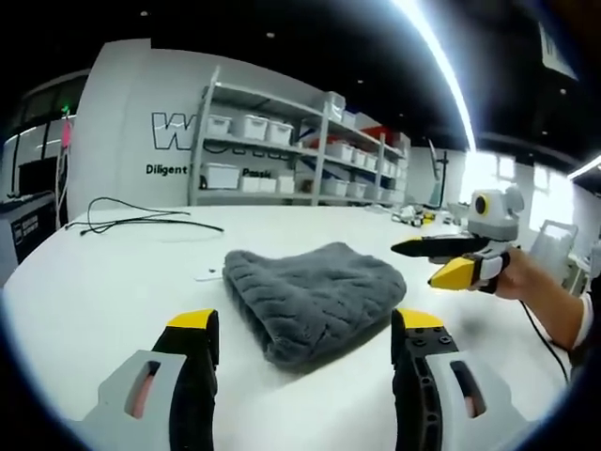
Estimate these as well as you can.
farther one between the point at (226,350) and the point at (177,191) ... point at (177,191)
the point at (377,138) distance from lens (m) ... 4.0
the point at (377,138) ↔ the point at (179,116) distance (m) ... 3.9
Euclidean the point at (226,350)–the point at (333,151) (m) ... 3.1
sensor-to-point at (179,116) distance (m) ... 1.8
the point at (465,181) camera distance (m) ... 4.1
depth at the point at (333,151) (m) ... 2.9
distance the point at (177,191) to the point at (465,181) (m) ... 6.4
